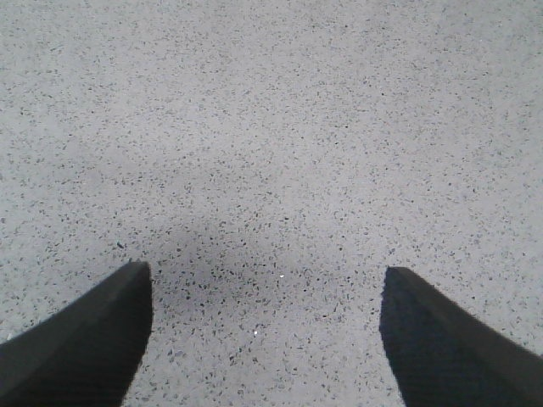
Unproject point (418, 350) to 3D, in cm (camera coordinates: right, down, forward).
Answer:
(3.3, 3.5, 9.4)

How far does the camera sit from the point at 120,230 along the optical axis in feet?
0.96

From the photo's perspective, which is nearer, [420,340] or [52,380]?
[52,380]

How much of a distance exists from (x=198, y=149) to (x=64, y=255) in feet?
0.39

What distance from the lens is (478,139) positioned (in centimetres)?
35.7

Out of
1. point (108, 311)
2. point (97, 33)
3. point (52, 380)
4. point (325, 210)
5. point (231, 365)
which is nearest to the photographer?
point (52, 380)

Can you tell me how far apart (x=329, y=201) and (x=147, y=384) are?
0.569 ft

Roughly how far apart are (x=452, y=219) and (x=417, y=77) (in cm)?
14.0

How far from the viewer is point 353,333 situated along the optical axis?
275 mm

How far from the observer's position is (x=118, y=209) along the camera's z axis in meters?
0.30

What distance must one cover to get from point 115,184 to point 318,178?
0.15 metres

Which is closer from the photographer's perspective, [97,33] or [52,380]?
[52,380]

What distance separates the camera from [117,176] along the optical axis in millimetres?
311

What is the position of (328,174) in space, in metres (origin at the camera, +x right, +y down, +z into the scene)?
(0.047, -0.015, 0.328)

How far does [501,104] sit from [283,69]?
7.77 inches

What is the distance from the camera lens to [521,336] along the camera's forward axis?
284 mm

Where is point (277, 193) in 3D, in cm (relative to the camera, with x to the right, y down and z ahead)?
(0.7, 0.0, 31.6)

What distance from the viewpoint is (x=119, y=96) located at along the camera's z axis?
1.128 ft

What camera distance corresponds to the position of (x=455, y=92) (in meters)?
0.38

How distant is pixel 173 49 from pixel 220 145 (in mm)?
107

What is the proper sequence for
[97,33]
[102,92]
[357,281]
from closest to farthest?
[357,281]
[102,92]
[97,33]

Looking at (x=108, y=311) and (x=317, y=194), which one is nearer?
(x=108, y=311)

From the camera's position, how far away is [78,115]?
1.088 feet
